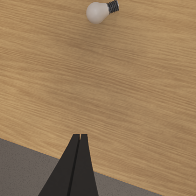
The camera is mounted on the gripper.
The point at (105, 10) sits 19.6 centimetres from the camera.
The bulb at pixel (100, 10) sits 19.4 centimetres from the camera.
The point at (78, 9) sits 22.0 centimetres from the camera.
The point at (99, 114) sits 21.4 centimetres from the camera.
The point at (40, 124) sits 22.3 centimetres from the camera.
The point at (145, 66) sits 20.8 centimetres from the camera.
